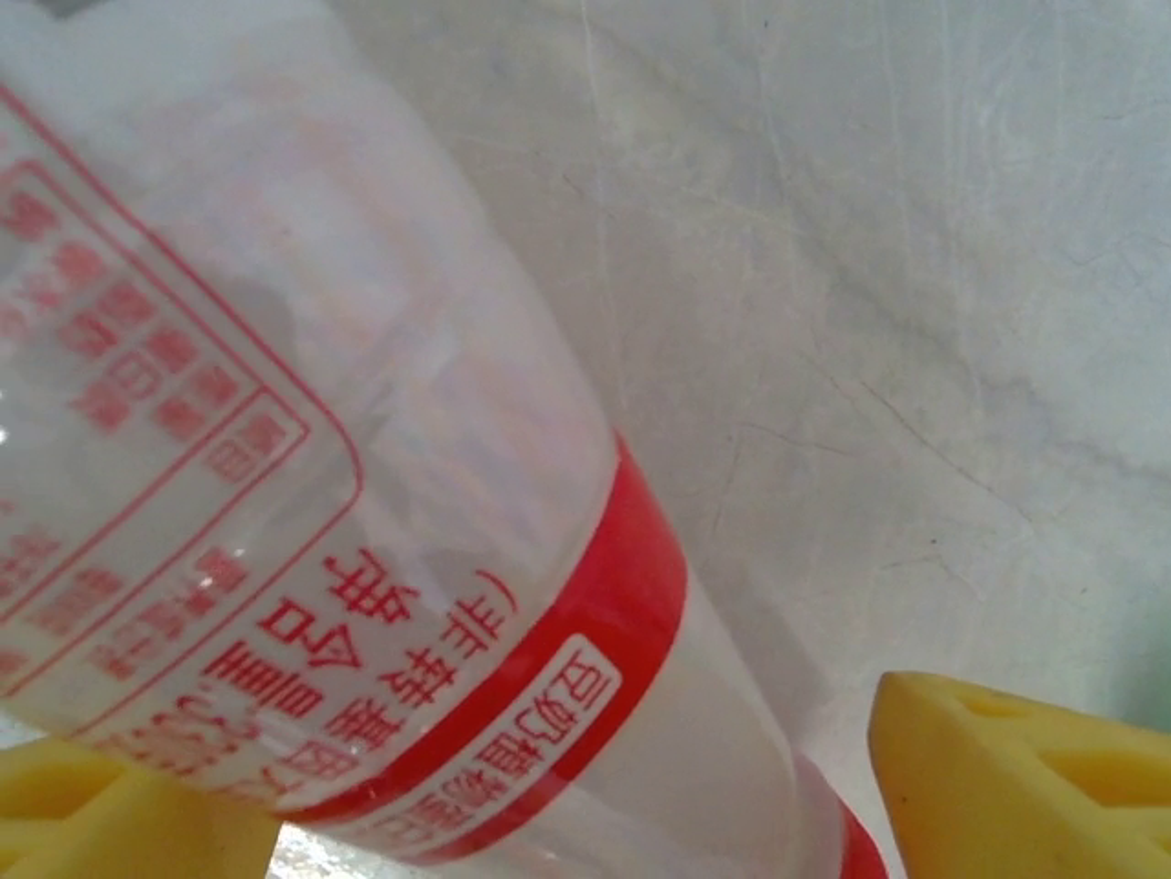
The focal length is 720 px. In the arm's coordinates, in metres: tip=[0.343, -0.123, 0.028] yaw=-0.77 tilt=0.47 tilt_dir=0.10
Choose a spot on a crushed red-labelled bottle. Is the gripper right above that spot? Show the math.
Crushed red-labelled bottle: at (343, 566)
Where the gripper would land: (581, 713)
Error right in the picture: about -0.029 m
Error up in the picture: about 0.029 m
Picture right, in the arm's axes = (cos(yaw), sin(yaw)) = (cos(-0.77), sin(-0.77)) = (0.718, -0.696)
Picture up, in the arm's axes = (-sin(yaw), cos(yaw)) = (0.696, 0.718)
Move = error right * picture right + error up * picture up = -0.029 * (0.718, -0.696) + 0.029 * (0.696, 0.718) = (-0.001, 0.041) m
Goal = tip + move = (0.343, -0.123) + (-0.001, 0.041) = (0.342, -0.082) m
Distance to move = sqrt((-0.001)^2 + 0.041^2) = 0.041 m
Lined up (within 0.02 m)? 0.041 >= 0.02, so no
